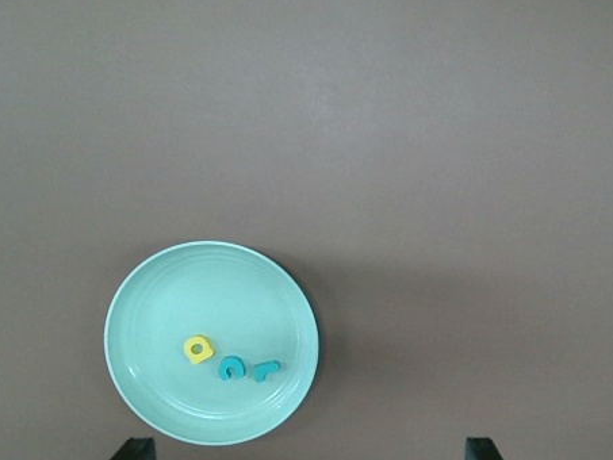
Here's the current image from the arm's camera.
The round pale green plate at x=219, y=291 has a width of 20 cm.
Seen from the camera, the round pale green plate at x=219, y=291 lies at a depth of 50 cm.
